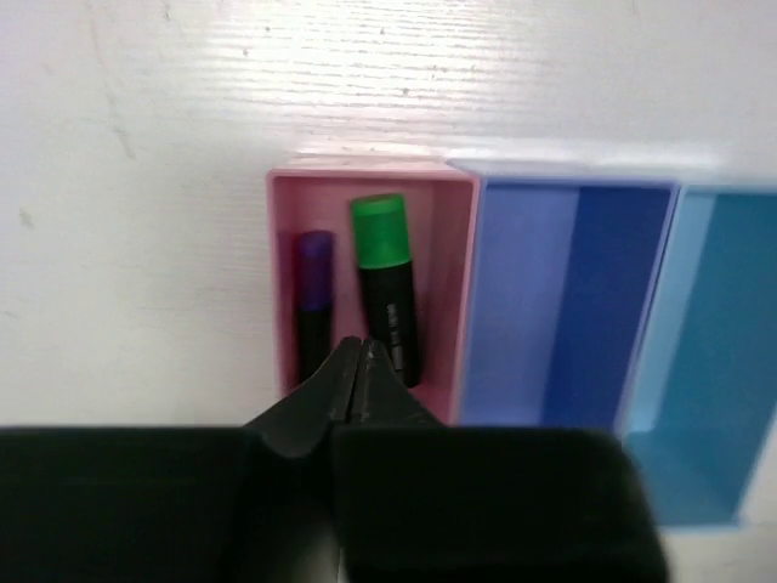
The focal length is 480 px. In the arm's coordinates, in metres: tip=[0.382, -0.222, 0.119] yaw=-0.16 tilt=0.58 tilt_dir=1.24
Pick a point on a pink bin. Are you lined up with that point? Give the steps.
Pink bin: pixel (311, 191)
Where the gripper would land: (349, 268)
Offset right in the image ≈ -0.017 m
Offset up in the image ≈ 0.039 m
Image right, in the arm's axes = (cos(yaw), sin(yaw)) = (cos(-0.16), sin(-0.16)) = (0.987, -0.159)
Image up, in the arm's axes = (-sin(yaw), cos(yaw)) = (0.159, 0.987)
Move = offset right × image right + offset up × image up = -0.017 × (0.987, -0.159) + 0.039 × (0.159, 0.987) = (-0.011, 0.041) m
Goal = tip + move = (0.382, -0.222) + (-0.011, 0.041) = (0.371, -0.181) m
Distance to move = √((-0.011)² + 0.041²) = 0.042 m
Lined up (within 0.02 m)? 0.042 ≥ 0.02, so no
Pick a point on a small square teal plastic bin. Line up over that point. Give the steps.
Small square teal plastic bin: pixel (705, 379)
Where the gripper would land: (349, 268)
Offset right in the image ≈ 0.189 m
Offset up in the image ≈ -0.059 m
Image right, in the arm's axes = (cos(yaw), sin(yaw)) = (cos(-0.16), sin(-0.16)) = (0.987, -0.159)
Image up, in the arm's axes = (-sin(yaw), cos(yaw)) = (0.159, 0.987)
Move = offset right × image right + offset up × image up = 0.189 × (0.987, -0.159) + (-0.059) × (0.159, 0.987) = (0.177, -0.088) m
Goal = tip + move = (0.382, -0.222) + (0.177, -0.088) = (0.559, -0.310) m
Distance to move = √(0.177² + (-0.088)²) = 0.198 m
Lined up to begin with (within 0.02 m)? 0.198 ≥ 0.02, so no
